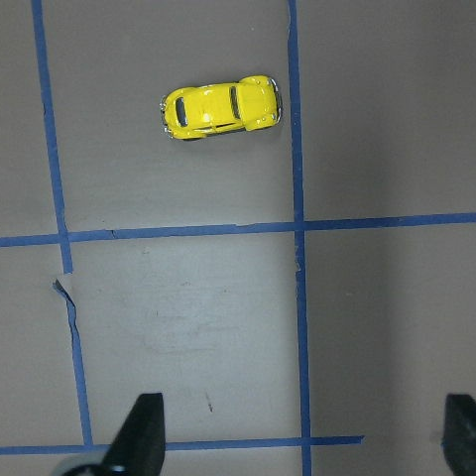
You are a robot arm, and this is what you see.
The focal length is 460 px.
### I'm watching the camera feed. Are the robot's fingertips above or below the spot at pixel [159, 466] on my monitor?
The robot's fingertips appear above the spot at pixel [159, 466] in the photo.

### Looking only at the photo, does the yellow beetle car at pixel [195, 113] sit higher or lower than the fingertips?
The yellow beetle car at pixel [195, 113] is higher in the photo.

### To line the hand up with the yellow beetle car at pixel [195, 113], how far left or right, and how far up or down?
Centering the claw on the yellow beetle car at pixel [195, 113] means moving it 7.6 cm to the left and 14.5 cm up.

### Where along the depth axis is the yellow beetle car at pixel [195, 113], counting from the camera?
Judging by eye, the yellow beetle car at pixel [195, 113] is 41.9 cm from the camera.

